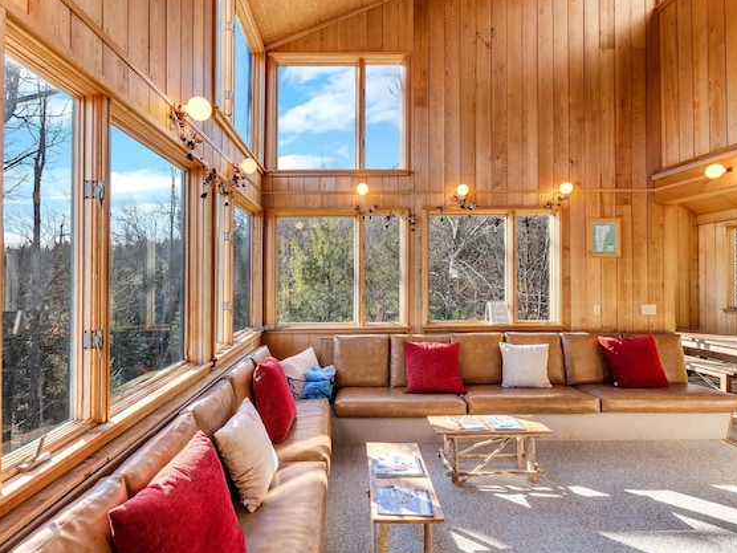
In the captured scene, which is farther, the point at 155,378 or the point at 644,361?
the point at 644,361

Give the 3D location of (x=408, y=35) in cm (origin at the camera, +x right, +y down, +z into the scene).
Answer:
(45, -273, 479)

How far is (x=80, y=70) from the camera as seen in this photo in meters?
1.49

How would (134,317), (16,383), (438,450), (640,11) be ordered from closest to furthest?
(16,383) → (134,317) → (438,450) → (640,11)

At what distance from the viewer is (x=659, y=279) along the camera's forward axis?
4945 mm

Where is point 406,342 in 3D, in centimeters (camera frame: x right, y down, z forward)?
(36, 65, 411)

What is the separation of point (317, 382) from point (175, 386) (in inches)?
65.6

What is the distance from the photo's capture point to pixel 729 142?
4.10 m

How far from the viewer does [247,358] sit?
3.23 m

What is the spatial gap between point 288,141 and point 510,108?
256cm

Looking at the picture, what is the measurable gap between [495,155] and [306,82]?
231cm

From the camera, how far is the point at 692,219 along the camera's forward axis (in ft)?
20.4

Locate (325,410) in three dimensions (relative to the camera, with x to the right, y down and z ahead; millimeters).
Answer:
(-347, 1060, 3313)

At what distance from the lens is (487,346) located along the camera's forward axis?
4.28 metres

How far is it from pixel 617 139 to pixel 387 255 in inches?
115

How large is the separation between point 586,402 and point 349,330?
2384 mm

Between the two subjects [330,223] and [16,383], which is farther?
[330,223]

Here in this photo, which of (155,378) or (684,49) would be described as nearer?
(155,378)

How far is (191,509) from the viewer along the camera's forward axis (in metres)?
1.26

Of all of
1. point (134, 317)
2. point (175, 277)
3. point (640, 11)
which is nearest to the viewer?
point (134, 317)

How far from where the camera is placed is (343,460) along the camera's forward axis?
3.30m

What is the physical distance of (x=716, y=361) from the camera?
207 inches

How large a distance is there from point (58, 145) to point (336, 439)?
2.94 m
